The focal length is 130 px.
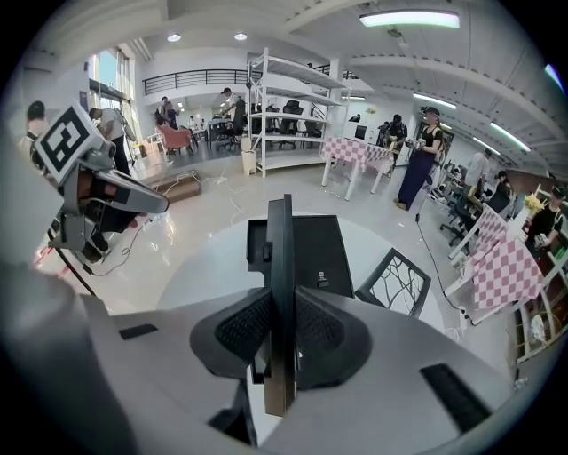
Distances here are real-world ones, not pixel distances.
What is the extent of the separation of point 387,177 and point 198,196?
4.185 meters

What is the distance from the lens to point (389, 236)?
1.241m

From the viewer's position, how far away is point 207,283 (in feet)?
0.630

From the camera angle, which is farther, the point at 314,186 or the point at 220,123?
the point at 220,123

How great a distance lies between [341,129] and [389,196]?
2165 millimetres

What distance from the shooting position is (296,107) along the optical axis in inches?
92.15

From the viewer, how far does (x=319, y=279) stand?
134 mm

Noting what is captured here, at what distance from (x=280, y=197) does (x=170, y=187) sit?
6.043 feet

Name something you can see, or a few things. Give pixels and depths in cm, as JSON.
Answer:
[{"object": "black handset", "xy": [280, 259], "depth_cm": 9.7}]

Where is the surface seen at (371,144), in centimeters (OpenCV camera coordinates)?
(112.1, -102.3, 139.7)

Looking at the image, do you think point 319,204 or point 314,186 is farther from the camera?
point 314,186

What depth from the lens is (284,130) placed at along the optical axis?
272.6cm

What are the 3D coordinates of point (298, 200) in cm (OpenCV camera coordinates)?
(18.3, -30.1, 168.4)

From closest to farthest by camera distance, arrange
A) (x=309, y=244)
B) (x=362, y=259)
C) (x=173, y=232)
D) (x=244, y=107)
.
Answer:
(x=309, y=244) < (x=362, y=259) < (x=173, y=232) < (x=244, y=107)

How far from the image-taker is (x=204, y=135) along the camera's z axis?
146.45 inches

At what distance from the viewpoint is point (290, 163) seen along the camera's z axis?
7.630 feet

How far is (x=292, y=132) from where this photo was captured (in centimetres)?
284.7

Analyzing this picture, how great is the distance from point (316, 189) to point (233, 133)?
2.355 m
